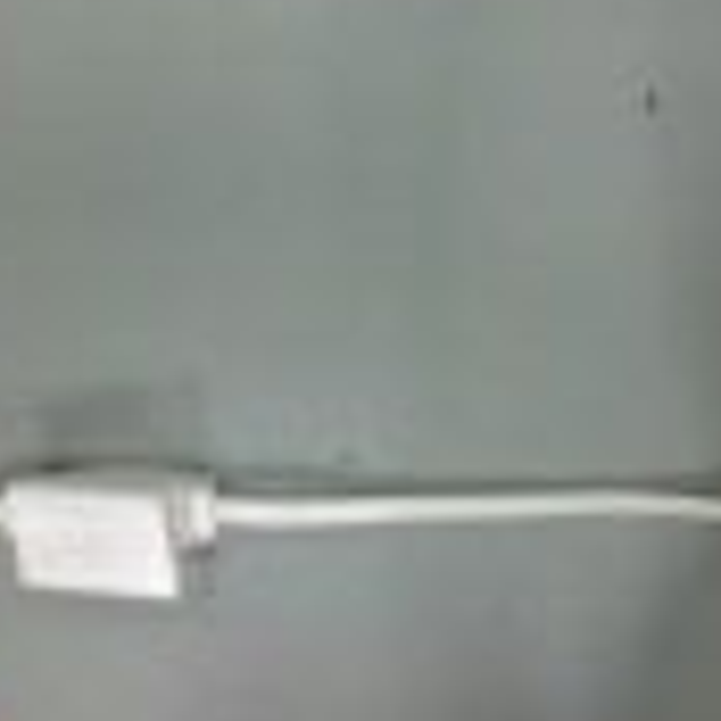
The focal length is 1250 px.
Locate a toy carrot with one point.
This photo doesn't show any toy carrot.

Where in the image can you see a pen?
This photo doesn't show any pen.

